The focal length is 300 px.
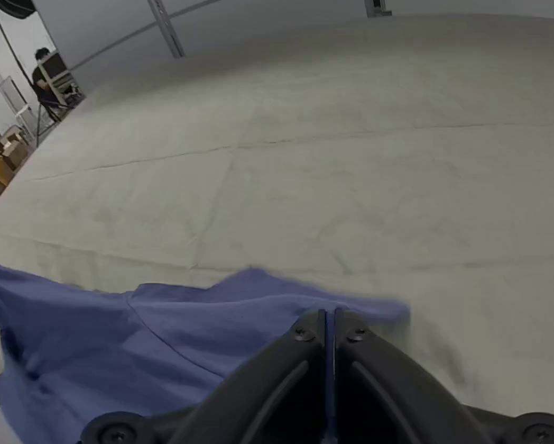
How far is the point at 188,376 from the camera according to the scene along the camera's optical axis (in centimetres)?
24.6

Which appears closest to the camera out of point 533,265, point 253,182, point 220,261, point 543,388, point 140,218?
point 543,388

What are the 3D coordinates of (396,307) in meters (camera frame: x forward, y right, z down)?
(0.246, 0.103, 0.078)

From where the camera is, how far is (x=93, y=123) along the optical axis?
0.837 meters

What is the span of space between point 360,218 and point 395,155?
10.3 centimetres

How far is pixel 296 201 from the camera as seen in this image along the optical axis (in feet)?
1.177

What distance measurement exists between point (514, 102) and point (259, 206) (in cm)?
40.7

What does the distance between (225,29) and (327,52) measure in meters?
0.894

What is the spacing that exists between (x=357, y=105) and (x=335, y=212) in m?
0.208

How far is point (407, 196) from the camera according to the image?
307mm

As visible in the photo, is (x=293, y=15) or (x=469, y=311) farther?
(x=293, y=15)

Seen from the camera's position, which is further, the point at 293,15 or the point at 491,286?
the point at 293,15

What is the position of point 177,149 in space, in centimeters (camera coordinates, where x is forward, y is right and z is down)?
(52.6, -18.5, -12.7)

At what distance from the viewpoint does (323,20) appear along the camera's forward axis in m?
1.082

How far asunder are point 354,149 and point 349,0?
1016 millimetres

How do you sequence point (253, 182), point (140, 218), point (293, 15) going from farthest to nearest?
point (293, 15), point (140, 218), point (253, 182)

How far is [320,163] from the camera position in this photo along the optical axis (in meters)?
0.382

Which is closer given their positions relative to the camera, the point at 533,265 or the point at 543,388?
the point at 543,388

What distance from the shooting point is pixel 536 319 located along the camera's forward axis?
0.612ft

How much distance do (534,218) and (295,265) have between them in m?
0.260

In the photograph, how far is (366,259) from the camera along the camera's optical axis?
284mm

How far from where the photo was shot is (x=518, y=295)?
0.205 metres

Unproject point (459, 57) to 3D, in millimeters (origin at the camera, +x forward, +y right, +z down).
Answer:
(437, 337, -310)
